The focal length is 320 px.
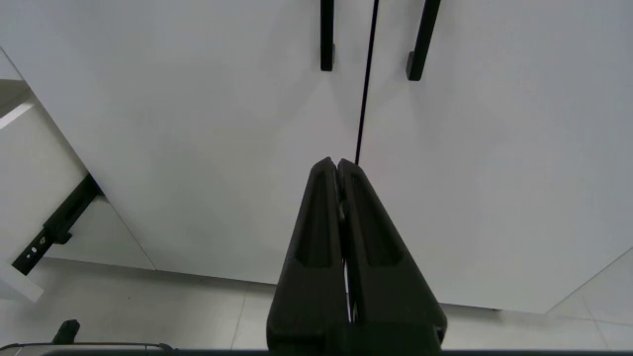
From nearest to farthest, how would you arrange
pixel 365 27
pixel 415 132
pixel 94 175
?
pixel 365 27
pixel 415 132
pixel 94 175

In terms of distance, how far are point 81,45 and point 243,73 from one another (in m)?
0.155

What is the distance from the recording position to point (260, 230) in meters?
0.509

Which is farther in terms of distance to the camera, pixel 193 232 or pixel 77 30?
pixel 193 232

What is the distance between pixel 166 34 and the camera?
282 millimetres

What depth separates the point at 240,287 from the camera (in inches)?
29.05

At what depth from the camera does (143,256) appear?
0.634 metres

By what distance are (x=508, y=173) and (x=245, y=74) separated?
30.4 centimetres

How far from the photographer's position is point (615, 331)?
0.681 meters

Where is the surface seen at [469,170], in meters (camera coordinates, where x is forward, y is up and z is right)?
(0.362, 0.008, 0.174)

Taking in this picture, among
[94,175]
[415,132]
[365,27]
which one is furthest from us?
[94,175]

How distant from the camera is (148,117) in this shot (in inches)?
14.14

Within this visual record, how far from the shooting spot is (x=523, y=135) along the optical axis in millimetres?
321

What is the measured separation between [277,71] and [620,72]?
29.1 centimetres

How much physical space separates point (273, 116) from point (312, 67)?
71 millimetres

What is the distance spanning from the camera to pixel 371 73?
287 millimetres

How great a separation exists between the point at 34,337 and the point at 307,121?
0.777 m

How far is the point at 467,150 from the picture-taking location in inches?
13.46

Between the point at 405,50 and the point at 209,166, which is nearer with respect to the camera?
the point at 405,50

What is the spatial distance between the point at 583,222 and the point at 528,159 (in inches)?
6.06

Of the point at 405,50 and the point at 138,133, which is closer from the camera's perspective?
the point at 405,50

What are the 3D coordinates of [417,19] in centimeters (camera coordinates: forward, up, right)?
(24.8, 12.3, 8.0)

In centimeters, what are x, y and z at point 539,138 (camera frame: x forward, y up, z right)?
(32.2, 3.9, 22.6)
